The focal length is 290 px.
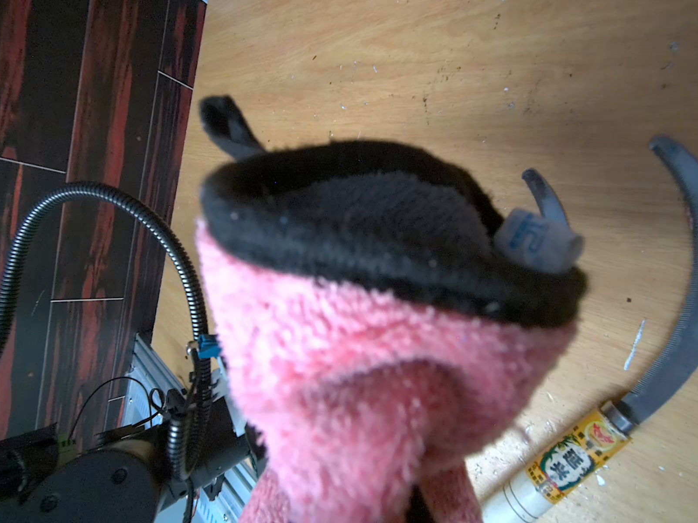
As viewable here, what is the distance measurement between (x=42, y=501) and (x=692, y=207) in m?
0.38

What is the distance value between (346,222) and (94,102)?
729 millimetres

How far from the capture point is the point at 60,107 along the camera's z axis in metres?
0.51

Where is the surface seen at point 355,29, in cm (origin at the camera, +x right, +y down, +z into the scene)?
(0.8, -25.2, 33.9)

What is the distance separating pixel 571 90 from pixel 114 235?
30.26 inches

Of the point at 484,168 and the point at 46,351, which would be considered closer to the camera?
the point at 484,168

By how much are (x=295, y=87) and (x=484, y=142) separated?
27.2 centimetres

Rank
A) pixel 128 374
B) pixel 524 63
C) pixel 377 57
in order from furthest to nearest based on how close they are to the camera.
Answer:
pixel 128 374 → pixel 377 57 → pixel 524 63

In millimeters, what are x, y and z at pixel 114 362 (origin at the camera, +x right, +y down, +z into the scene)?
(-536, 217, 672)

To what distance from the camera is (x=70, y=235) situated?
55.9cm

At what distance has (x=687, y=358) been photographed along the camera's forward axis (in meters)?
0.16

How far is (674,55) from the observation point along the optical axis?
0.18m

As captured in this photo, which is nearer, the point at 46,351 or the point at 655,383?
the point at 655,383

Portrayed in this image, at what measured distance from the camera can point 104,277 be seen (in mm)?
617

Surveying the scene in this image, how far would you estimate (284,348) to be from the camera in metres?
0.05

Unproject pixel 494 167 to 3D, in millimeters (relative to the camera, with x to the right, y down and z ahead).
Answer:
(118, -72, 238)

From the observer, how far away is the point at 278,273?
0.05 meters

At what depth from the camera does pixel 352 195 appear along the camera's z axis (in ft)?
0.20

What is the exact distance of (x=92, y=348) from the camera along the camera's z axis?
0.63m

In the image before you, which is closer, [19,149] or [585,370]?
[585,370]

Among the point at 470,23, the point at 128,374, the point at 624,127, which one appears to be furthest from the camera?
the point at 128,374

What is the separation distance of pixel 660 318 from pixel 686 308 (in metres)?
0.01

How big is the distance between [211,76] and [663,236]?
25.66 inches
